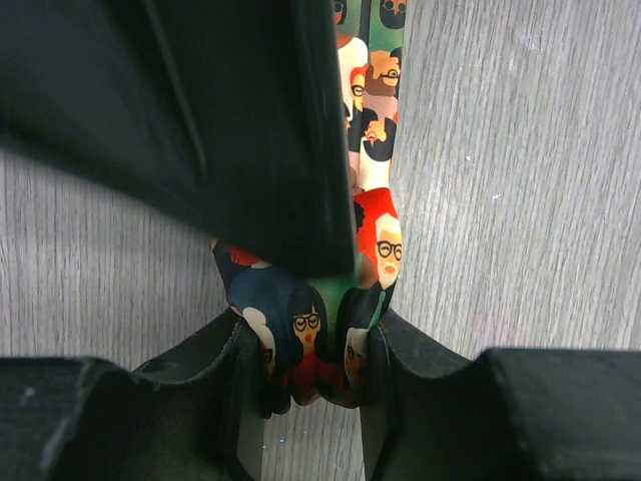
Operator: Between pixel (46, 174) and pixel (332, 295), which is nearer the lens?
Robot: Pixel (332, 295)
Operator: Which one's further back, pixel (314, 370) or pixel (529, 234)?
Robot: Pixel (529, 234)
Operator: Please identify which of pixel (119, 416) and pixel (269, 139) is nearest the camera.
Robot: Pixel (119, 416)
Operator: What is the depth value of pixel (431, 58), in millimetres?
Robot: 143 millimetres
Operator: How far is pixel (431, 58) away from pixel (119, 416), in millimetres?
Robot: 148 millimetres
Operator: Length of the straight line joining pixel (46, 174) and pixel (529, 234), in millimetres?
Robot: 187 millimetres
